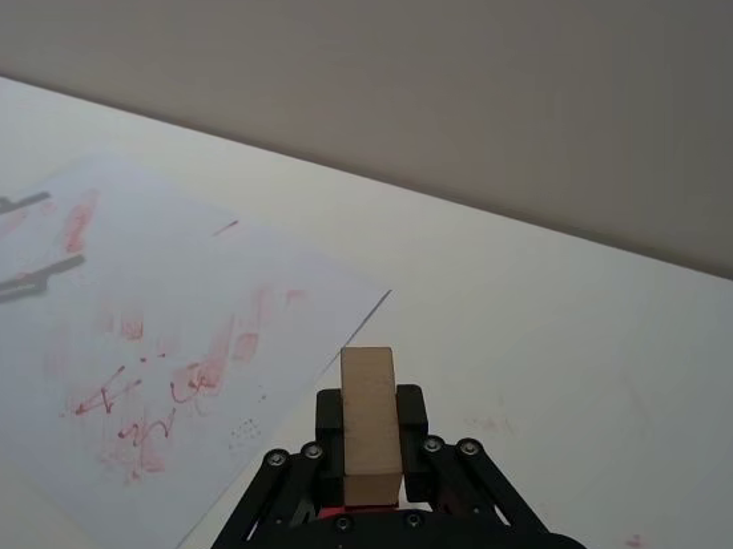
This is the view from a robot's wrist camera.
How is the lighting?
Dim and soft, with some shadows.
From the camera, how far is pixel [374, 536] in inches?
4.2
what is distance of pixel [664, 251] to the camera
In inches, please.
15.8
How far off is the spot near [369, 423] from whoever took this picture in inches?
6.1
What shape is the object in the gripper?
It is a rectangular block.
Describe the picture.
A black robotic gripper holds a light brown block above a white surface, where a sheet of paper with red marks and smudges lies to the left.
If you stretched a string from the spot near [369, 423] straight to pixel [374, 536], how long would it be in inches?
2.0
